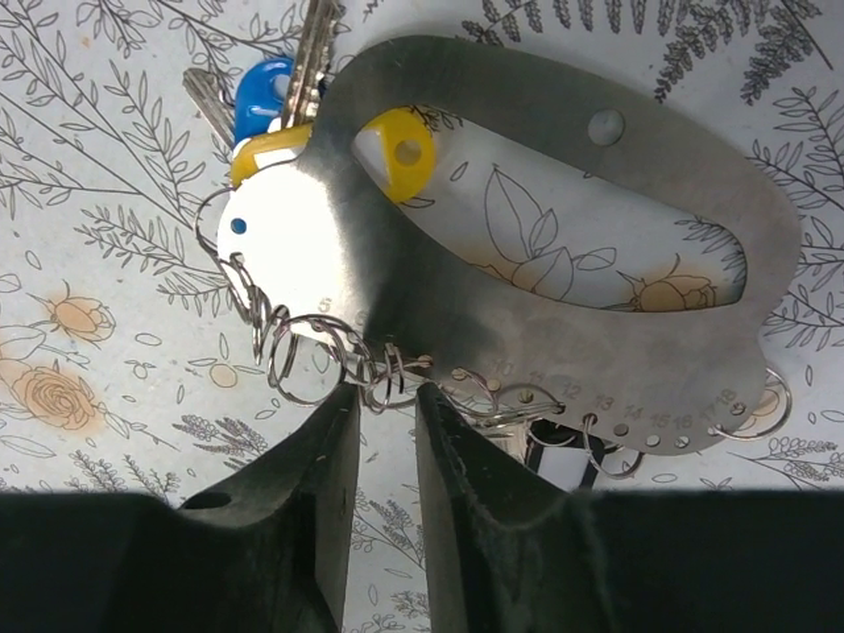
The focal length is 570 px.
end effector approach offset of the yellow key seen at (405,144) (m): 0.03
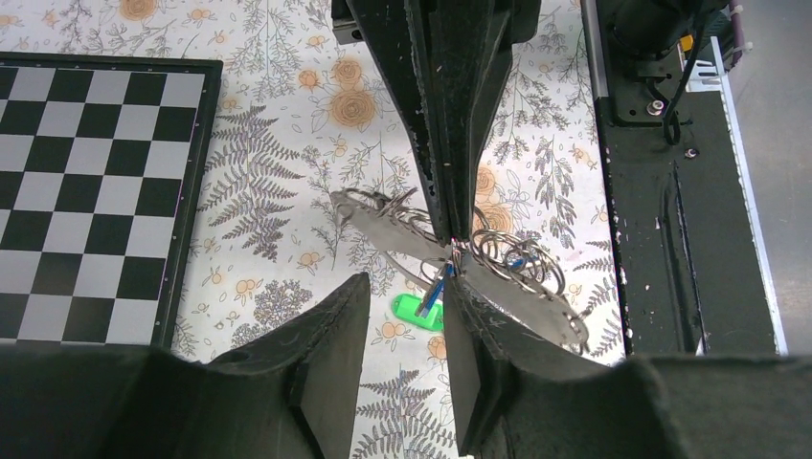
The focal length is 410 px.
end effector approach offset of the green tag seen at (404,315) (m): 0.09
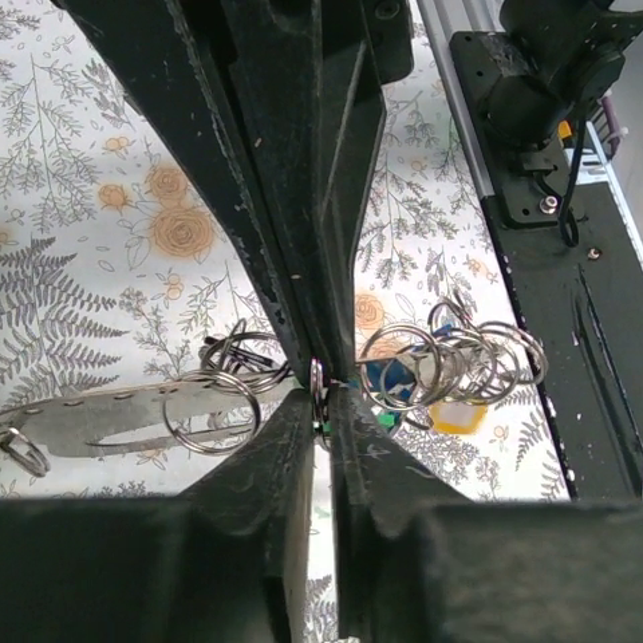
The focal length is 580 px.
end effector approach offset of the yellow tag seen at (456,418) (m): 0.12
